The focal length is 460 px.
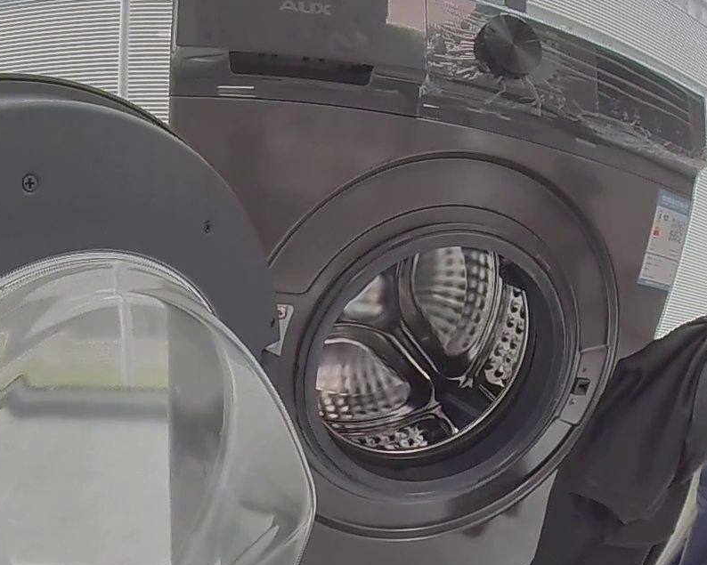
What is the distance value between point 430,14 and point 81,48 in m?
0.95

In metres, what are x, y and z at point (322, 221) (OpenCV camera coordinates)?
(-0.027, -0.056, 0.443)

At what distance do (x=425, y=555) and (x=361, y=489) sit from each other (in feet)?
0.54

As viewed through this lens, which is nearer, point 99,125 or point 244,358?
point 99,125

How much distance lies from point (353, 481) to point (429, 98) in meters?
0.42

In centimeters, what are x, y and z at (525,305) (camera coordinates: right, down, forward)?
(20.6, 2.2, 56.7)

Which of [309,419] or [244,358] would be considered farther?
[309,419]

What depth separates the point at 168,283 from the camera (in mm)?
262

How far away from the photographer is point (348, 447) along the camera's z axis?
1.889ft

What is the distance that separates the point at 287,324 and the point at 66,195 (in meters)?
0.29

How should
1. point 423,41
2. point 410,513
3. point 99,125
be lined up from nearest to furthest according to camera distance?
point 99,125, point 423,41, point 410,513

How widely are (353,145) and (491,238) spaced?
0.17 m

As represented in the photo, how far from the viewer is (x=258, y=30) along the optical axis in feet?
1.23

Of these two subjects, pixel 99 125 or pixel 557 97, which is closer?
pixel 99 125

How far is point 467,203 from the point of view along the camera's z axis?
1.562 ft

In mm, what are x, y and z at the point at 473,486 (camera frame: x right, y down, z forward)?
(165, 251, 570)

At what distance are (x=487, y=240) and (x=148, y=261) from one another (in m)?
0.35

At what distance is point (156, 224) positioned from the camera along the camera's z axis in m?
0.24

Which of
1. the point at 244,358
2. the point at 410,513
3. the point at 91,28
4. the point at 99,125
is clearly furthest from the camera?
the point at 91,28

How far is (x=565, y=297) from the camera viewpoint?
1.745 feet

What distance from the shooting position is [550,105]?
17.90 inches

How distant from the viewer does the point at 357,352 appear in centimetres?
81.7

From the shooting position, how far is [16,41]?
0.92 metres
